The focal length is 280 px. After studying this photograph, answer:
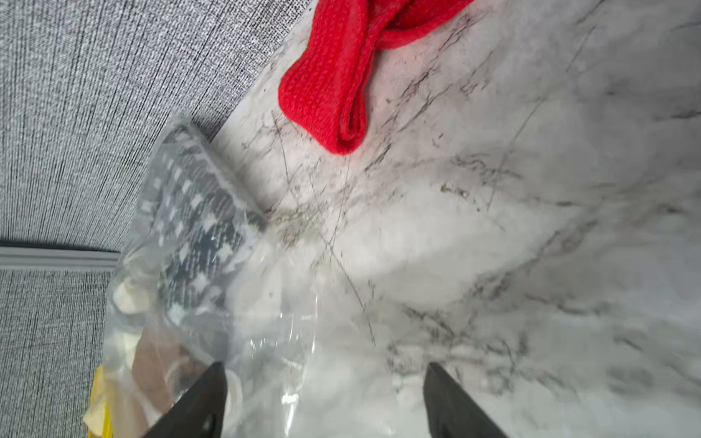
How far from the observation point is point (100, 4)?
11.17 inches

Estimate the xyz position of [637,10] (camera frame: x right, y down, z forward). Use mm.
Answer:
(141, -96, 153)

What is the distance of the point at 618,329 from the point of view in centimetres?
14.1

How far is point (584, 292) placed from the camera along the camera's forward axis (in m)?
0.150

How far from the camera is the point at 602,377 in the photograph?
141 millimetres

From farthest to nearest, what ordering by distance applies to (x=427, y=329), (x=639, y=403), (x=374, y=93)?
(x=374, y=93) → (x=427, y=329) → (x=639, y=403)

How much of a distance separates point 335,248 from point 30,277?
2.883 feet

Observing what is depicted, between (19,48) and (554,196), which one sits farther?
(19,48)

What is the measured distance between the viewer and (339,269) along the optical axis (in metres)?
0.251

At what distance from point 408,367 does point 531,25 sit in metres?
0.219

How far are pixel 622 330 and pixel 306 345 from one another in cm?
22.0

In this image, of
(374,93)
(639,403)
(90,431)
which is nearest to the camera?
(639,403)

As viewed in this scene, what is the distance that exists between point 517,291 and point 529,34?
144 mm

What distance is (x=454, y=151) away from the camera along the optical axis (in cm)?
20.0

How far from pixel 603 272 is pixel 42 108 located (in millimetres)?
616

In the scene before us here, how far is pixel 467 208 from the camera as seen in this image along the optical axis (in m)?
0.190

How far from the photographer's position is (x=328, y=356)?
0.246m

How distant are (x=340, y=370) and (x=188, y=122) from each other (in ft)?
1.376

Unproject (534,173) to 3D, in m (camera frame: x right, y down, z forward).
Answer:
(0.104, -0.024, 0.170)

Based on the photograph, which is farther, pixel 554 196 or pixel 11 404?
pixel 11 404

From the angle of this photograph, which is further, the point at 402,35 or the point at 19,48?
the point at 19,48

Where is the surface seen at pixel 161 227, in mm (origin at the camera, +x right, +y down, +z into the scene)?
(-262, 11, 367)

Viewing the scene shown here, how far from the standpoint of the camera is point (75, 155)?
444mm
